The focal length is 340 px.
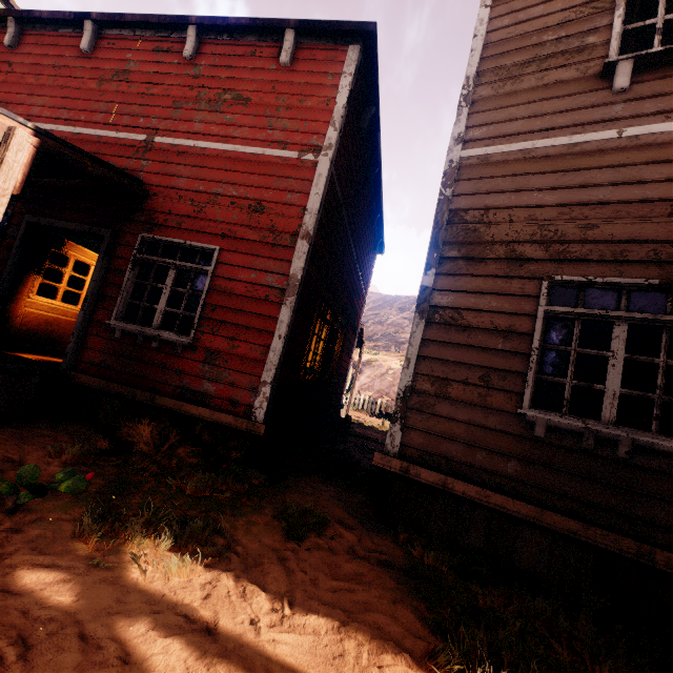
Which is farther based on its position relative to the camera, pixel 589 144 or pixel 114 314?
pixel 114 314

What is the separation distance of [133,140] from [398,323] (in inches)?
1842

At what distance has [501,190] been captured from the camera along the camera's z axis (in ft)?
13.4

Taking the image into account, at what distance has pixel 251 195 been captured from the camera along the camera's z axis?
5.18m

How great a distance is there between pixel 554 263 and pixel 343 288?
5.06m

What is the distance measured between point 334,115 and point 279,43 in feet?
5.78

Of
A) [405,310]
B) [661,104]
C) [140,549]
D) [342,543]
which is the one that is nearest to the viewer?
[140,549]

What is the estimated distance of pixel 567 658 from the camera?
2.29 metres

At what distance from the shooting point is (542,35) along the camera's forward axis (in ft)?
14.1

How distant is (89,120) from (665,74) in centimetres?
822

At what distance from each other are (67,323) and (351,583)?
7.05m

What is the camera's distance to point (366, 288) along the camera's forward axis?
1223 cm

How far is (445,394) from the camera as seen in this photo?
3865mm

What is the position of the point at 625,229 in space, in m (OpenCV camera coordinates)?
(2.92, -1.08, 3.40)

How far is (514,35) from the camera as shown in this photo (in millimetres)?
4473

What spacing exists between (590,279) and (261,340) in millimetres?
3939

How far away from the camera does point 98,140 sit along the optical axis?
5.82 meters

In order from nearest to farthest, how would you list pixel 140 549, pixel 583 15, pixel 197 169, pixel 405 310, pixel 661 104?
pixel 140 549
pixel 661 104
pixel 583 15
pixel 197 169
pixel 405 310

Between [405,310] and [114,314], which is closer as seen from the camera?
[114,314]

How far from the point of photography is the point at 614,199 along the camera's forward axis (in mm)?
3506

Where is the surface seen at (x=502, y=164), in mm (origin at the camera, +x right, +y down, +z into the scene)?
(2053, -2132, 4172)

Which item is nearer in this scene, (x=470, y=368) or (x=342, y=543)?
(x=342, y=543)

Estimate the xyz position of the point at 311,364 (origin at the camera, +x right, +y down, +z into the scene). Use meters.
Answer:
(-0.51, 0.58, 7.00)
